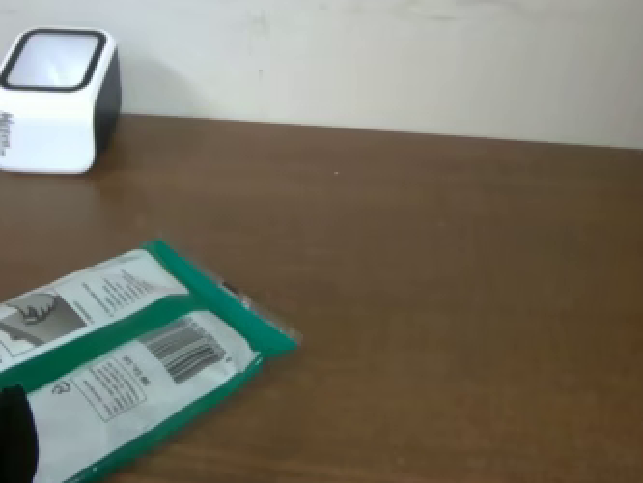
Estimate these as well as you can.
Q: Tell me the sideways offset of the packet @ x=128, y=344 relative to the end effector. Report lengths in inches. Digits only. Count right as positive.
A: -4.0
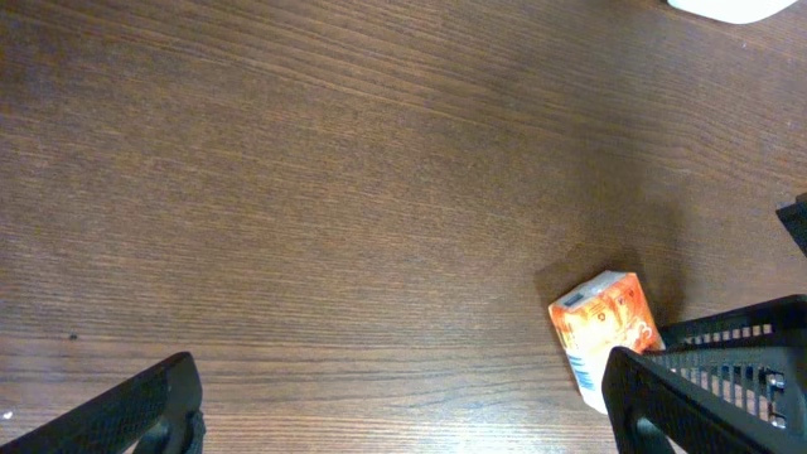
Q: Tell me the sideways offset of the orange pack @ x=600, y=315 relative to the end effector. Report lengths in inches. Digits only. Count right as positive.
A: 4.5
